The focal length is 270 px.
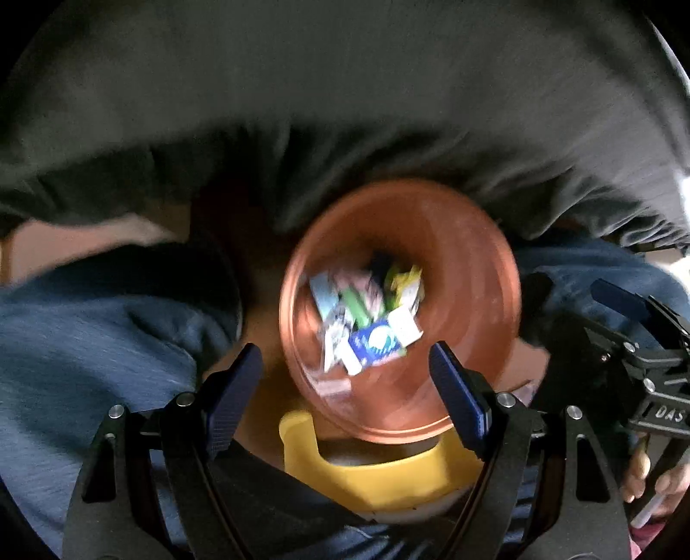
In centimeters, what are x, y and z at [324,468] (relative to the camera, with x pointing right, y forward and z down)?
(-3.0, 28.2, 24.6)

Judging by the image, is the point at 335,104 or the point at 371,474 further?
the point at 371,474

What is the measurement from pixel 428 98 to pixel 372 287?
11.84 inches

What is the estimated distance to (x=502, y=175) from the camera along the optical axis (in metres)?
0.187

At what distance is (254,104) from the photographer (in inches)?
4.09

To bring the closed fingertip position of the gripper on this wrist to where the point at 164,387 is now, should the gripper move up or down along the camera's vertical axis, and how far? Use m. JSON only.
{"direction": "down", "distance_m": 0.024}

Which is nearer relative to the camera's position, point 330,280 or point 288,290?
point 288,290

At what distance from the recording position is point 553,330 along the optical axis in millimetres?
226

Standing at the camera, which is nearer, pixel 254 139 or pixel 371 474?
pixel 254 139

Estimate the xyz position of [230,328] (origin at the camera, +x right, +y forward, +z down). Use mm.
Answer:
(-149, 315, 62)

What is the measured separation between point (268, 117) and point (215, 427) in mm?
142

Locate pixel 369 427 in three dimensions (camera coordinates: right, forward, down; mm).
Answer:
(21, 214, 134)

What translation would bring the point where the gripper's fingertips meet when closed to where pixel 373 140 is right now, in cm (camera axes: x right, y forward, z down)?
(1.6, 1.0, -11.7)

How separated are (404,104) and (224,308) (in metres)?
0.291

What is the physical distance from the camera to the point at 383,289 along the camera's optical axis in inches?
15.51

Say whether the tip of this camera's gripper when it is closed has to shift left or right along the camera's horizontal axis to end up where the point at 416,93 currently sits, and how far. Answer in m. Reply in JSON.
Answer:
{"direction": "right", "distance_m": 0.033}

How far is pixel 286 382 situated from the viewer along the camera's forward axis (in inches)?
17.19

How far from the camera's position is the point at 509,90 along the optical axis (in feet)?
0.277

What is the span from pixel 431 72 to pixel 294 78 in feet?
0.195

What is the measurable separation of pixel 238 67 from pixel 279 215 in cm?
14.2

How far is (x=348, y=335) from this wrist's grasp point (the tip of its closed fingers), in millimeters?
233

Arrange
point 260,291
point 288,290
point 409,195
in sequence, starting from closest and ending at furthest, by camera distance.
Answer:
point 288,290 < point 409,195 < point 260,291

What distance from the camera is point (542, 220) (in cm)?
22.4

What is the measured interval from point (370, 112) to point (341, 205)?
9.5 centimetres

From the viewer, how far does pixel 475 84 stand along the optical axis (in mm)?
87

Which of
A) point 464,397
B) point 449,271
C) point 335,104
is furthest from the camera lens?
point 449,271

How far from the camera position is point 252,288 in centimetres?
43.5
